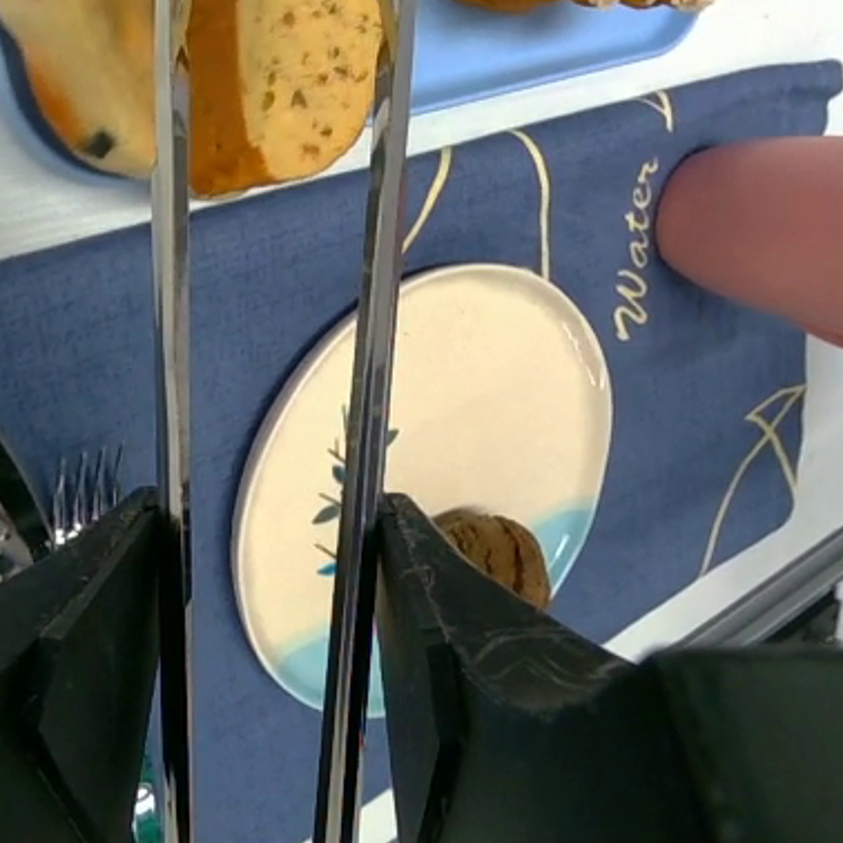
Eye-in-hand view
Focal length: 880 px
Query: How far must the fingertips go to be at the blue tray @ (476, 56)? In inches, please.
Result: Distance is 9.5 inches.
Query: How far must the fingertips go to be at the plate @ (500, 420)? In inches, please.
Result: Distance is 10.2 inches.
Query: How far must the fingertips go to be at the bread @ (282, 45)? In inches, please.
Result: Distance is 4.9 inches.
